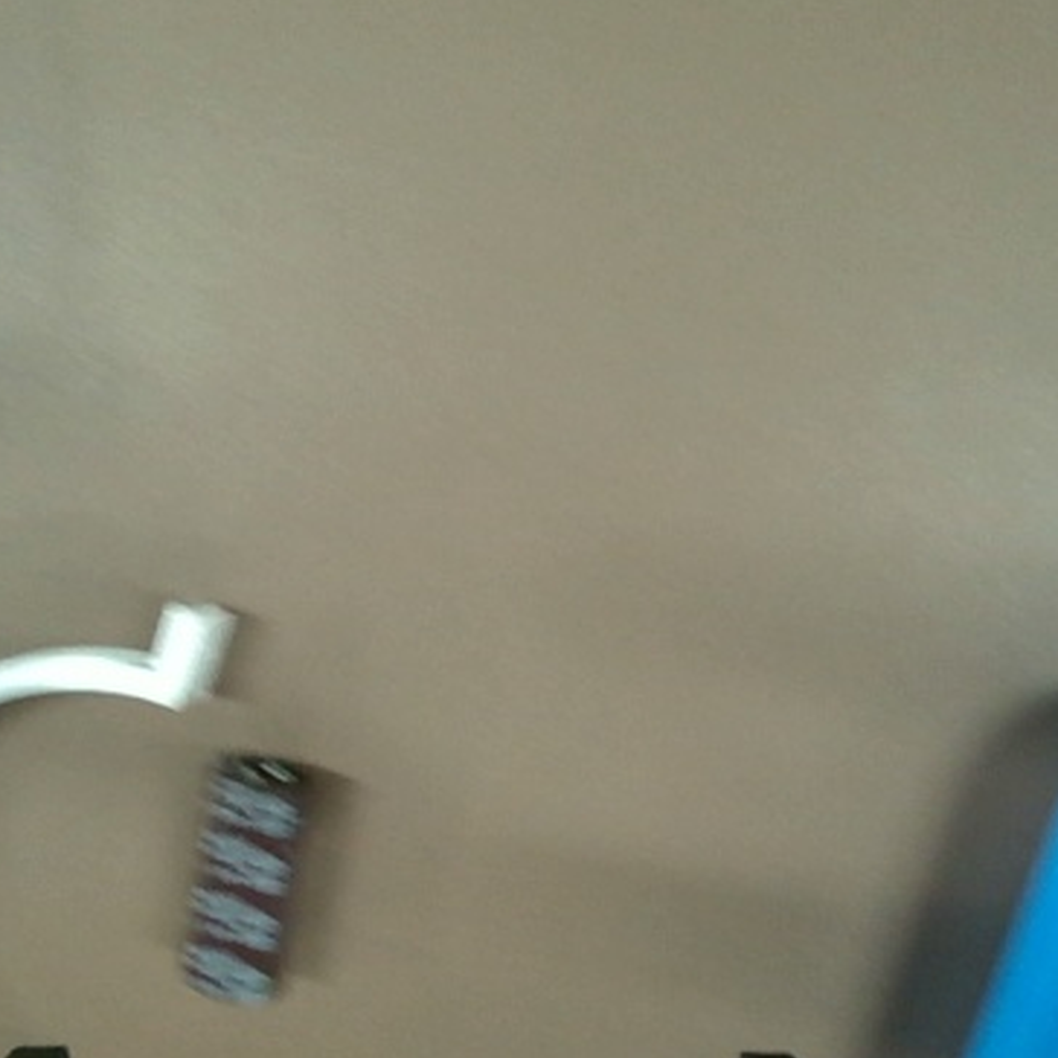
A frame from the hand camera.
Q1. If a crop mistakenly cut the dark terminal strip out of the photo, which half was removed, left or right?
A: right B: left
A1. B

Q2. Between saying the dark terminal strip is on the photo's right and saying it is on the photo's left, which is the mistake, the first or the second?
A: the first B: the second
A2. A

